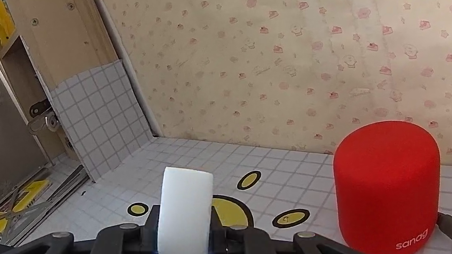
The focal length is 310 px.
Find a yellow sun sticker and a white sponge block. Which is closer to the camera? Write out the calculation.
Yellow sun sticker: pixel (292, 217), depth ≈ 26.2 cm
White sponge block: pixel (183, 228), depth ≈ 10.3 cm
Comparison: 10.3 < 26.2
Closer to the camera: white sponge block
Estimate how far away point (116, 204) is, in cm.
39.3
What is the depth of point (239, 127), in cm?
40.3
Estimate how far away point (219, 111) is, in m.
0.411
